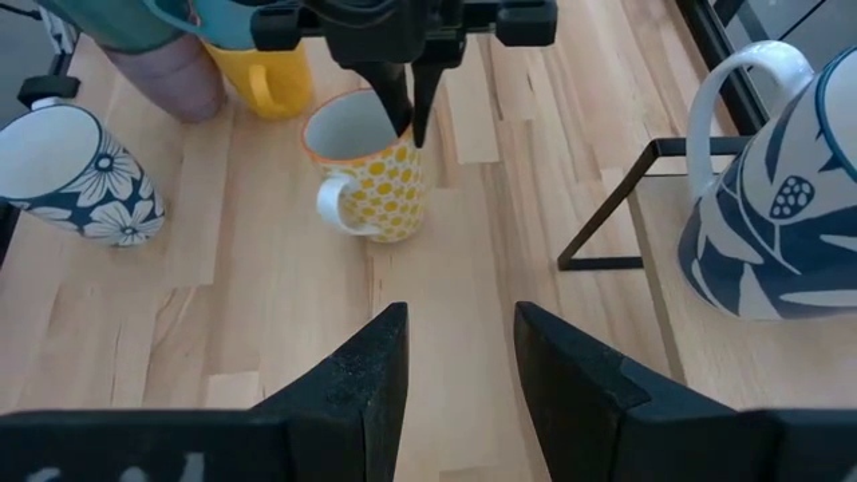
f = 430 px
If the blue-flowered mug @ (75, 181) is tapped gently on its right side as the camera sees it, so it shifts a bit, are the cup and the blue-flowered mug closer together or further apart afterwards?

further apart

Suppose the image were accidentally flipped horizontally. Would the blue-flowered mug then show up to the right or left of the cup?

right

